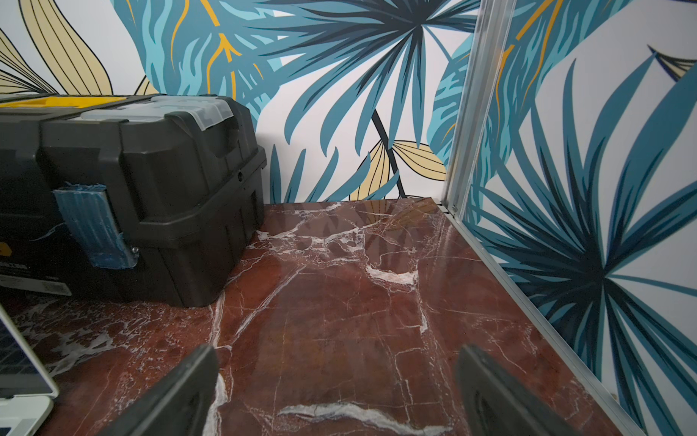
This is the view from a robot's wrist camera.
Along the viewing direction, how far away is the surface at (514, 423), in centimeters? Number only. 7.2
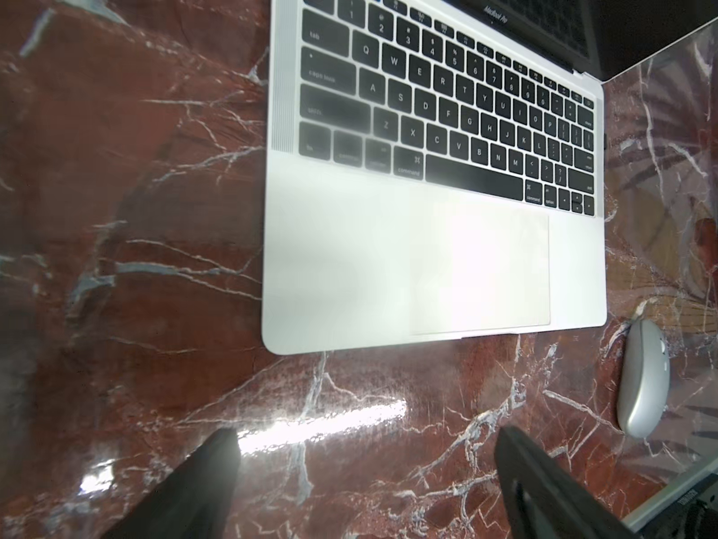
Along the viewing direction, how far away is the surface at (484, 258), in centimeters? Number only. 20.8
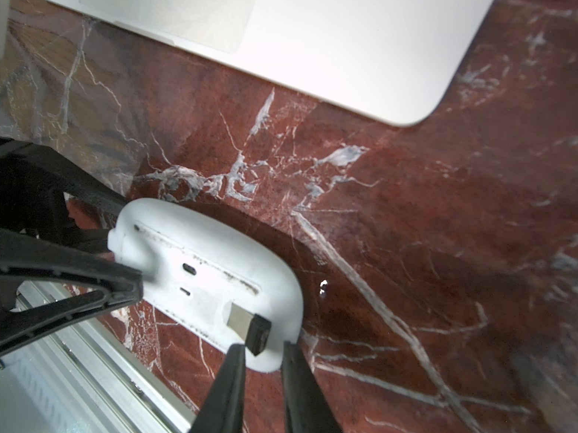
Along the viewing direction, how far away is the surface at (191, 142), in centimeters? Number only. 13.9
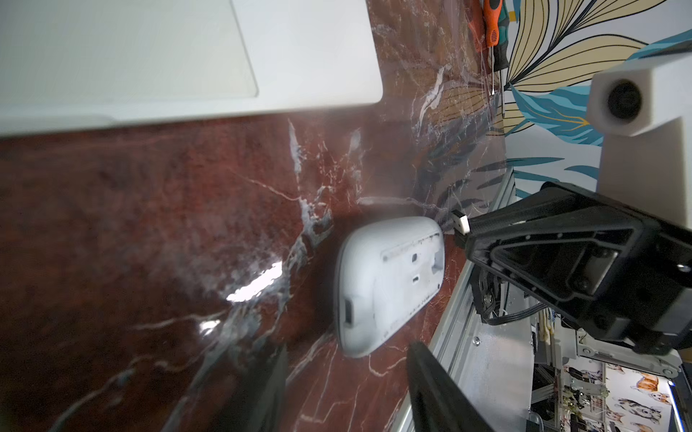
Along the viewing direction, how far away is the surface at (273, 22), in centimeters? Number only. 9.0
